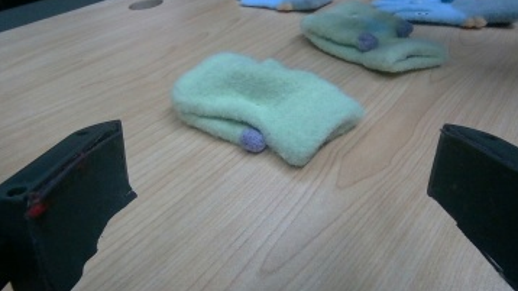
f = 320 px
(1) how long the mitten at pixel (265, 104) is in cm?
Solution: 10.9 cm
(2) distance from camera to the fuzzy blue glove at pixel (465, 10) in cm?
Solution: 29.9 cm
